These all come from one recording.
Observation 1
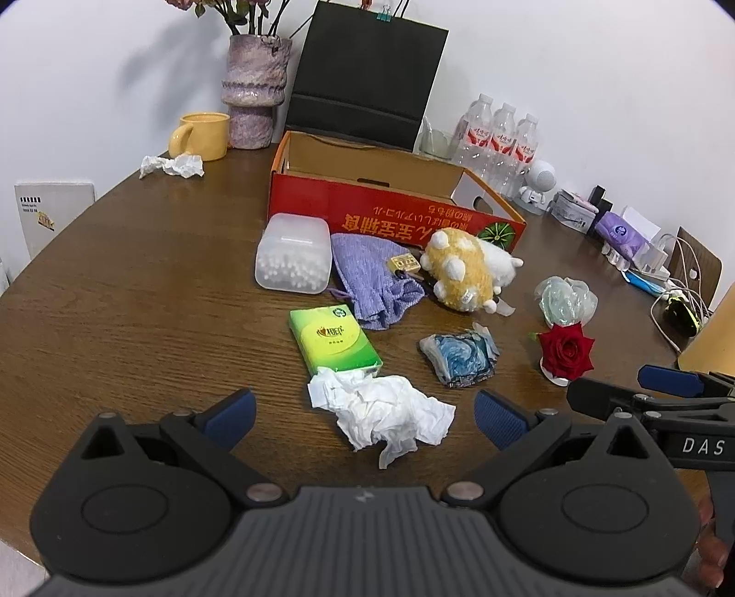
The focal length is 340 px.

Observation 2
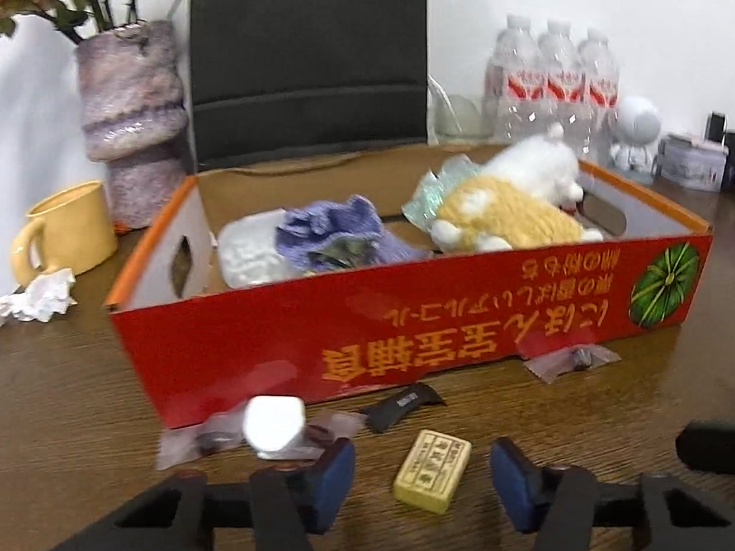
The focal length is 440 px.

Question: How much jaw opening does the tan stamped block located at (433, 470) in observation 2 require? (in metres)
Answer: ~0.024 m

